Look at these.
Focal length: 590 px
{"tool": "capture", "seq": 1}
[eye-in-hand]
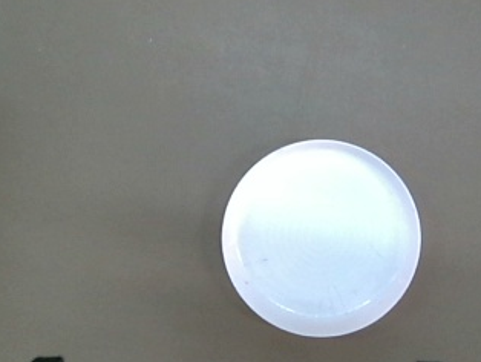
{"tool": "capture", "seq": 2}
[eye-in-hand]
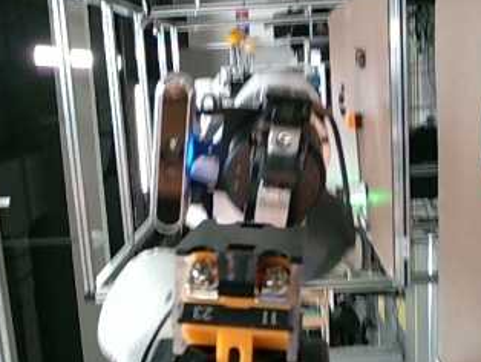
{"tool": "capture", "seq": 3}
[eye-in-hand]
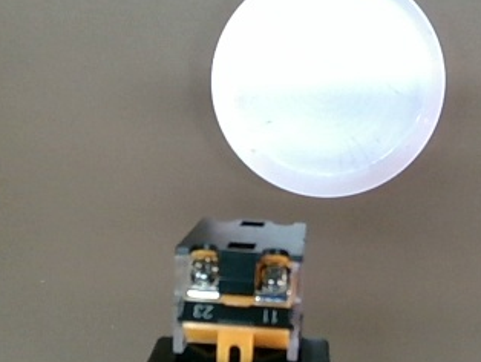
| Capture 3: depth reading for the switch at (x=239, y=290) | 135 mm |
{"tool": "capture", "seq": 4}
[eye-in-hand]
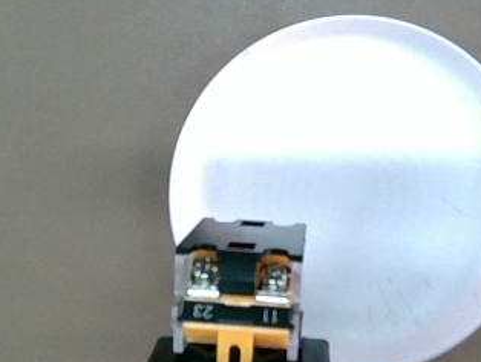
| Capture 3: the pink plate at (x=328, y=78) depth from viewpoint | 473 mm |
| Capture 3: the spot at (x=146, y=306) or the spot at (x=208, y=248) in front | the spot at (x=208, y=248) |
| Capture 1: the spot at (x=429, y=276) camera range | 558 mm |
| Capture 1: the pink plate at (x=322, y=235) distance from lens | 561 mm |
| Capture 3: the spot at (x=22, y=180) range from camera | 544 mm |
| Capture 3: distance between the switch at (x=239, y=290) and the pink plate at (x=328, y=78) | 361 mm |
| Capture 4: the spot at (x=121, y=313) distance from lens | 340 mm |
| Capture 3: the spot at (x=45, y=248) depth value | 562 mm |
